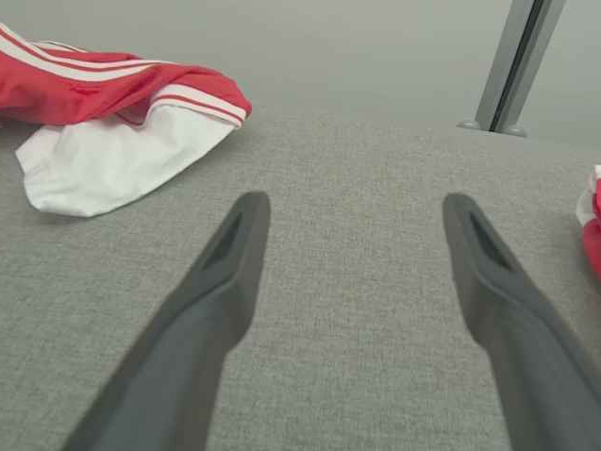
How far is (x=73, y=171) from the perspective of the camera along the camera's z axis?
27.8 cm

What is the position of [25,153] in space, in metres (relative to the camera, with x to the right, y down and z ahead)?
(-0.171, -0.046, 0.312)

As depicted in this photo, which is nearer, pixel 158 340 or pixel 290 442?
pixel 158 340

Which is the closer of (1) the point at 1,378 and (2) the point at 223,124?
(1) the point at 1,378

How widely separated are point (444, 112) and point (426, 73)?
0.235 ft

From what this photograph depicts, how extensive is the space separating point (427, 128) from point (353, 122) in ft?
0.226

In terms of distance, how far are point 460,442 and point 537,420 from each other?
137 mm

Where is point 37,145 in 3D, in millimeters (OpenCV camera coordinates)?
(-166, -52, 316)

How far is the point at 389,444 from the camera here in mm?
180

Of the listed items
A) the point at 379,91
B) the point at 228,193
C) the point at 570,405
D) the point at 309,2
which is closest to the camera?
the point at 570,405

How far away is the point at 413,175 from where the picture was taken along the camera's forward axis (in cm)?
31.9

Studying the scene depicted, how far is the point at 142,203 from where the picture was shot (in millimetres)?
280

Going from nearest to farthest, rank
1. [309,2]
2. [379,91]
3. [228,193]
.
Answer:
[228,193]
[309,2]
[379,91]

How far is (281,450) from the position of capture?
179 mm

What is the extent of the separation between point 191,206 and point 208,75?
102 mm

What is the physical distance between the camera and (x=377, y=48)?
64.3 cm

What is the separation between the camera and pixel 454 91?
66.7 centimetres

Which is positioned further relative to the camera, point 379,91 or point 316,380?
point 379,91

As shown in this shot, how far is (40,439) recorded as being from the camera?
0.183 metres

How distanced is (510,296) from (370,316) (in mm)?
152

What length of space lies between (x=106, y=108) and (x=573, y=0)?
0.603m

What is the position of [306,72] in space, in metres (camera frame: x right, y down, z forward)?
(0.008, -0.231, 0.684)

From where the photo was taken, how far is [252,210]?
0.317ft
